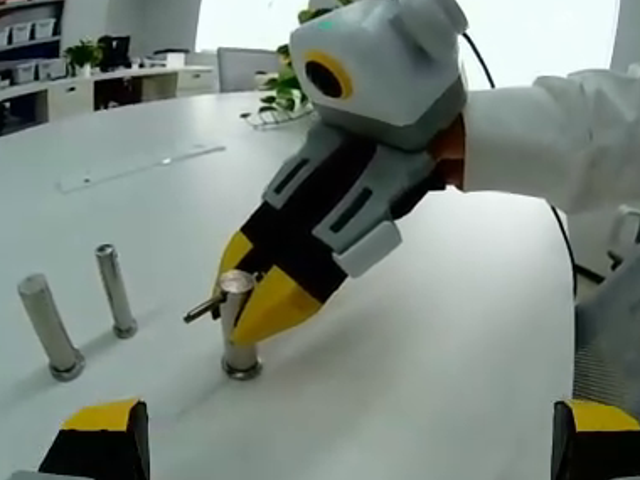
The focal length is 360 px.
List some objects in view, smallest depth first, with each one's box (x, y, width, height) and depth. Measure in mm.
1. gray mesh chair: [217, 47, 63, 46], 1537 mm
2. green potted plant: [64, 39, 39, 38], 2095 mm

